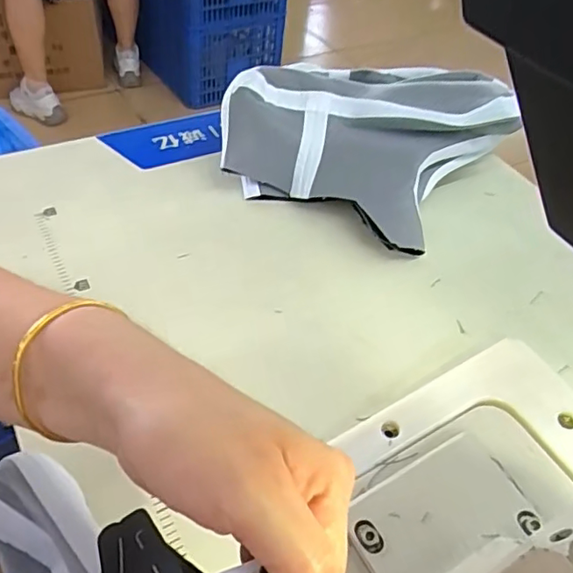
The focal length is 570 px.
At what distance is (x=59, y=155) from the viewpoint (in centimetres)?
57.1

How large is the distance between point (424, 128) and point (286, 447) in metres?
0.44

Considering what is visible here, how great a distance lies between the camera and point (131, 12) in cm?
205.6

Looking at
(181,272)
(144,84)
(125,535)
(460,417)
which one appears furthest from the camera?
(144,84)

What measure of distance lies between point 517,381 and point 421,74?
0.34 metres

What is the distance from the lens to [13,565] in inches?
12.00

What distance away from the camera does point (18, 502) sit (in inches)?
11.46

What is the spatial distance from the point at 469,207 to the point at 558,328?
0.527 feet

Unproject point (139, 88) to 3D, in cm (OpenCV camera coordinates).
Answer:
(-56.4, -76.2, 218.6)

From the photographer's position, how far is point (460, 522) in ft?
1.08

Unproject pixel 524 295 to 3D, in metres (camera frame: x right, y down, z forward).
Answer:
(0.207, 0.008, 0.496)

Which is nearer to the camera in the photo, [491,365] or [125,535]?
[125,535]

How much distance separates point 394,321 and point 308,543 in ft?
1.03

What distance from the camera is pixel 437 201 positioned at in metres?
0.58

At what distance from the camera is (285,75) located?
1.840 feet

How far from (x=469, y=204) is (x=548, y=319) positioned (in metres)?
0.15

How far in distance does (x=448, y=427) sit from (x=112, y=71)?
2367 mm

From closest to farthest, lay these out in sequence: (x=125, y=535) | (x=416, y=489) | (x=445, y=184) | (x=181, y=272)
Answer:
(x=125, y=535) → (x=416, y=489) → (x=181, y=272) → (x=445, y=184)

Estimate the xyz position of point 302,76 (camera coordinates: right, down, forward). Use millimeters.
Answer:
(16, -210, 568)

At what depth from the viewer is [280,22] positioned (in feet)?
7.10

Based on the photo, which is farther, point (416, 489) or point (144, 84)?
point (144, 84)

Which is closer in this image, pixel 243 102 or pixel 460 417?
pixel 460 417

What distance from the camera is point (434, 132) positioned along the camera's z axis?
549mm
